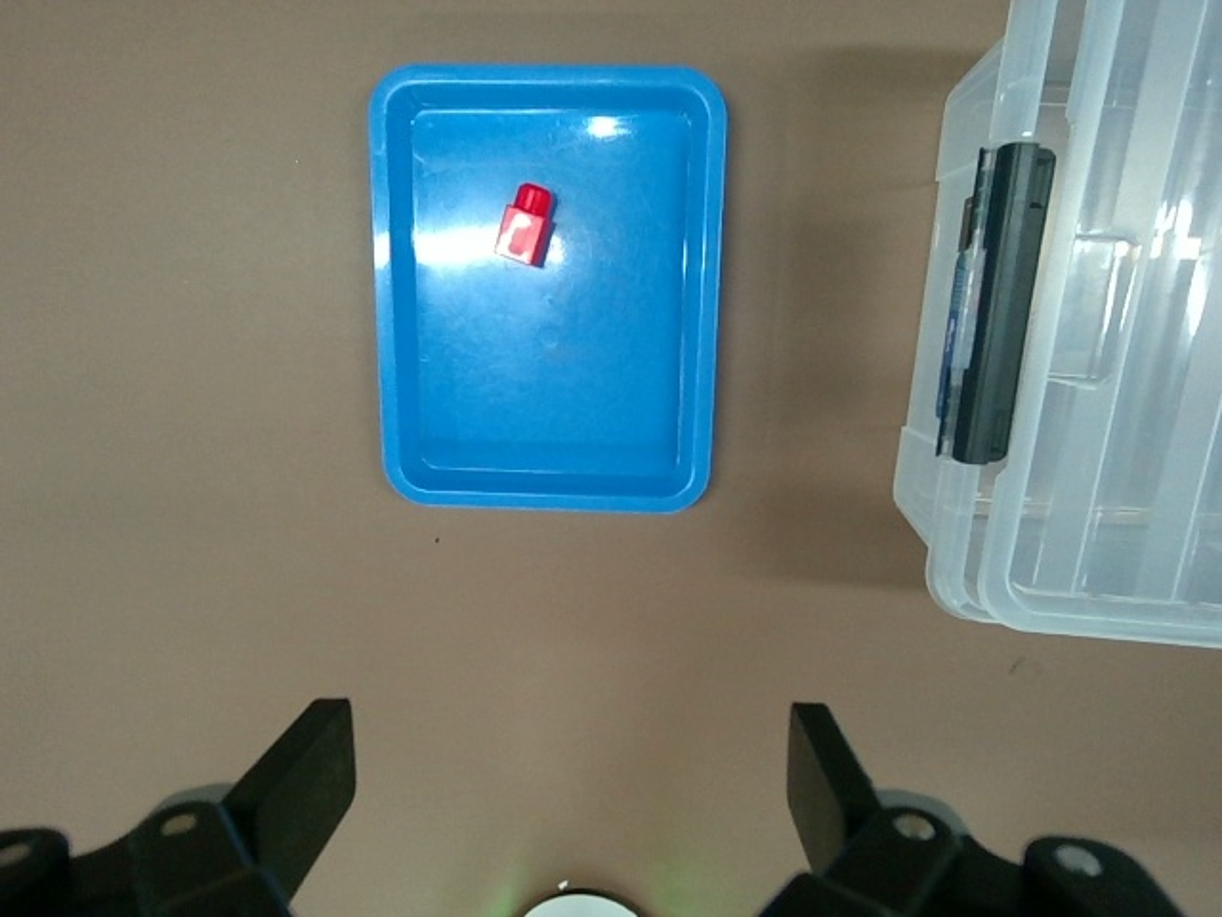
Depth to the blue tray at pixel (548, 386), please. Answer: approximately 60.9 centimeters
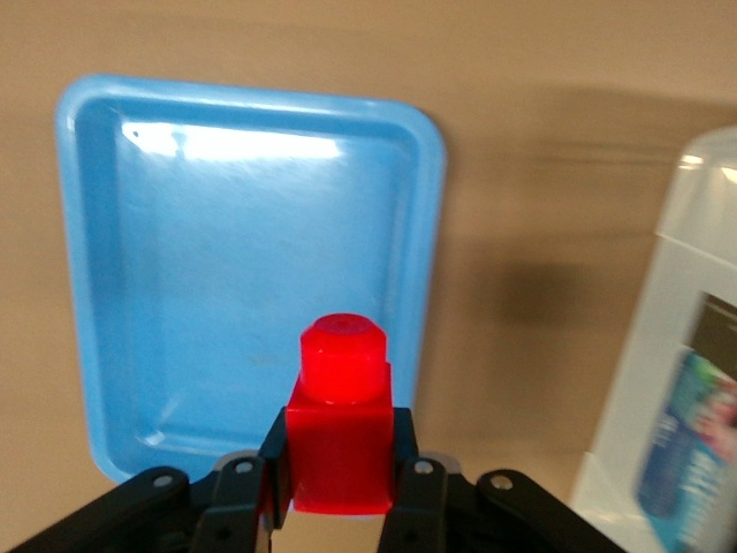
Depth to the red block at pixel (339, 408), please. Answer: approximately 13.1 centimeters
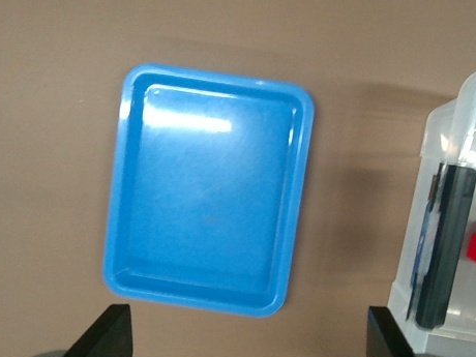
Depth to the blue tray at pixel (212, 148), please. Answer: approximately 58.0 centimeters
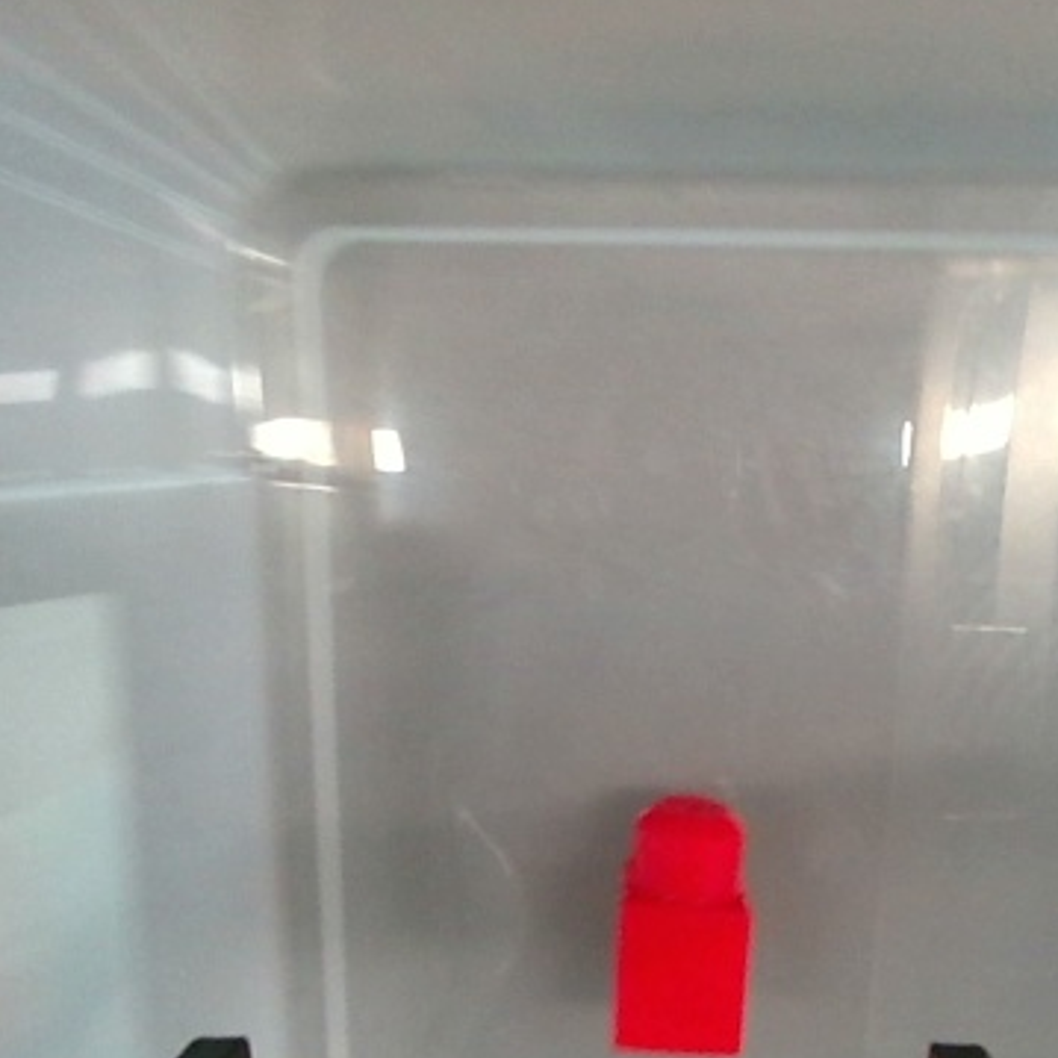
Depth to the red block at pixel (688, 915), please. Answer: approximately 26.4 centimeters
